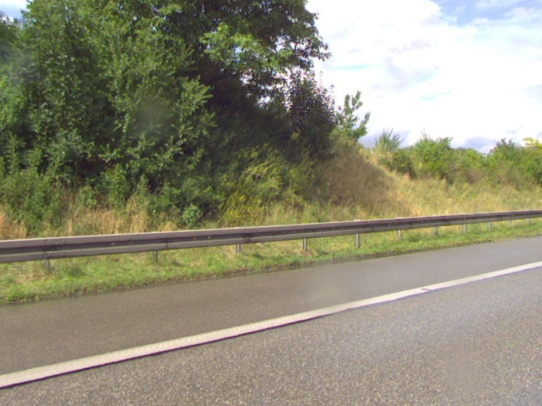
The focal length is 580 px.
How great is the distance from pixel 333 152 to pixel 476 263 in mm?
11797

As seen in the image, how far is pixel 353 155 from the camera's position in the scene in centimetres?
2699

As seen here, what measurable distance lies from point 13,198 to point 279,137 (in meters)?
11.5

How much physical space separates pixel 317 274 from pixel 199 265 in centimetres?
206

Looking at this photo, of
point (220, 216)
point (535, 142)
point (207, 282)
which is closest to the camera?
point (207, 282)

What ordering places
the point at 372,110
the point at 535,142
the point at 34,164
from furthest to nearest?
the point at 535,142 > the point at 372,110 > the point at 34,164

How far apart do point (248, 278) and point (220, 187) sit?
610cm

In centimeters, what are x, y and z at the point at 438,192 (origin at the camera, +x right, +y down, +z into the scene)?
(844, -53, 3037)

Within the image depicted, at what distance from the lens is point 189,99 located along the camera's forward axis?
47.5 feet

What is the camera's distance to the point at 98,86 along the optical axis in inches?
555

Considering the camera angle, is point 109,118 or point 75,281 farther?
point 109,118

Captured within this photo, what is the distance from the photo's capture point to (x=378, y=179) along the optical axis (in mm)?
25467

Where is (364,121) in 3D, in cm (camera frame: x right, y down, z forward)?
(524, -449, 3351)

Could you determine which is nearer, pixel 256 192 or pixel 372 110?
pixel 256 192

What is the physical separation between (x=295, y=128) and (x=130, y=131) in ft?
30.6

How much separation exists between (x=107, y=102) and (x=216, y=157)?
3.47 m

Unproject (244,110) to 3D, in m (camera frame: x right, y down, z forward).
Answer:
(-0.96, -3.22, 20.83)

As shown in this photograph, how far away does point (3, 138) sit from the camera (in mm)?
11927

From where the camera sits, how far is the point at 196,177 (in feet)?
46.7

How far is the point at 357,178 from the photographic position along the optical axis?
23.9m

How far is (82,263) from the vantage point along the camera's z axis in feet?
29.3

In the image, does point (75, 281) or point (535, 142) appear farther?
point (535, 142)

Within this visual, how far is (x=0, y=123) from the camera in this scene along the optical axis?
1181 centimetres
